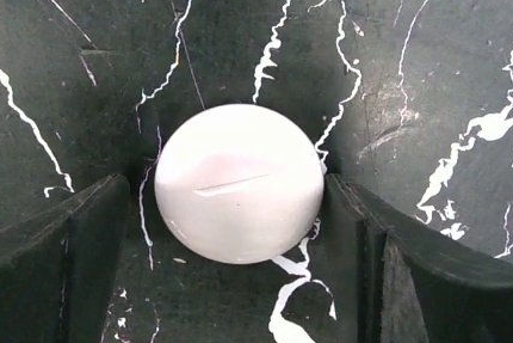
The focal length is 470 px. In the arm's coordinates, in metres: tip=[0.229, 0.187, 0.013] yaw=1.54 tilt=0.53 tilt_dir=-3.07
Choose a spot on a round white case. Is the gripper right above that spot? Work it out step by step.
Round white case: at (240, 183)
Going straight down, the gripper lands at: (224, 182)
Gap right in the image ≈ 0.006 m
Gap up in the image ≈ 0.008 m
Image right, in the arm's axes = (cos(yaw), sin(yaw)) = (cos(1.54), sin(1.54)) = (0.031, 1.000)
Image up, in the arm's axes = (-sin(yaw), cos(yaw)) = (-1.000, 0.031)
Move = gap right × image right + gap up × image up = 0.006 × (0.031, 1.000) + 0.008 × (-1.000, 0.031) = (-0.008, 0.006) m
Target = tip + move = (0.229, 0.187) + (-0.008, 0.006) = (0.221, 0.193) m
Length of the move = √((-0.008)² + 0.006²) = 0.010 m
Lined up (within 0.02 m)? 0.010 < 0.02, so yes
